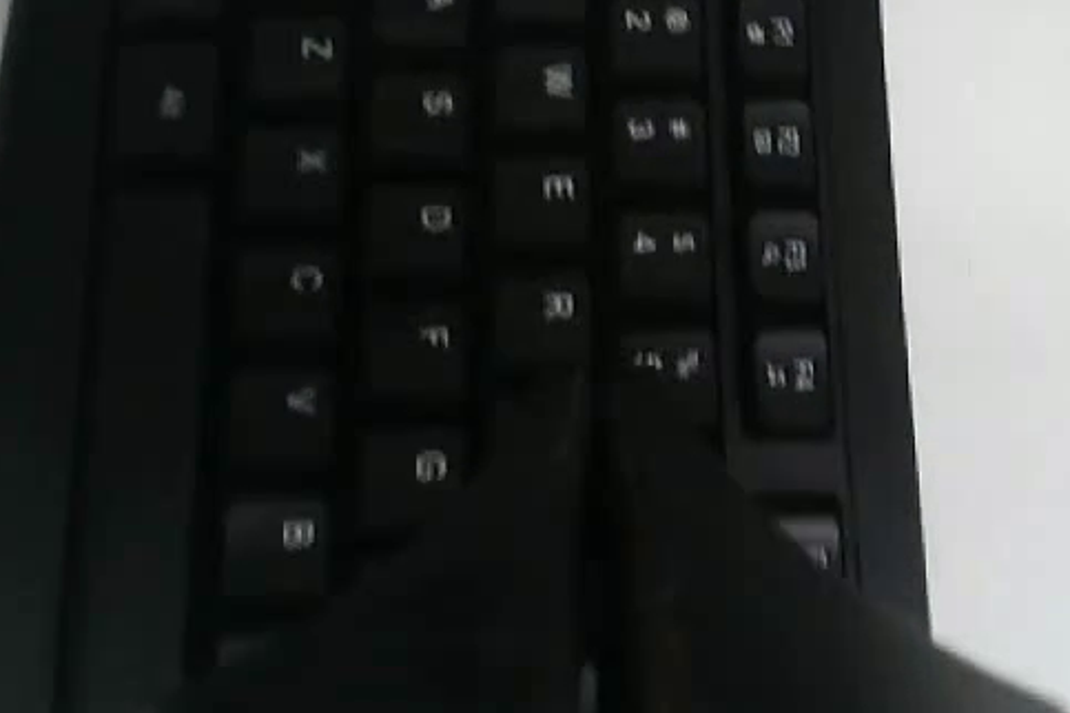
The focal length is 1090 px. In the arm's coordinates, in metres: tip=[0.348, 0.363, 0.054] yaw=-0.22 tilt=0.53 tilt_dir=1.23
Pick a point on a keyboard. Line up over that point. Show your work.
Keyboard: at (430, 87)
Going straight down, the gripper lands at: (567, 471)
Offset right in the picture ≈ -0.022 m
Offset up in the picture ≈ 0.059 m
Picture right, in the arm's axes = (cos(yaw), sin(yaw)) = (cos(-0.22), sin(-0.22)) = (0.976, -0.218)
Picture up, in the arm's axes = (-sin(yaw), cos(yaw)) = (0.218, 0.976)
Move = offset right · picture right + offset up · picture up = -0.022 · (0.976, -0.218) + 0.059 · (0.218, 0.976) = (-0.009, 0.062) m
Goal = tip + move = (0.348, 0.363) + (-0.009, 0.062) = (0.339, 0.425) m
Distance to move = √((-0.009)² + 0.062²) = 0.063 m
Lined up already (within 0.02 m)? 0.063 ≥ 0.02, so no
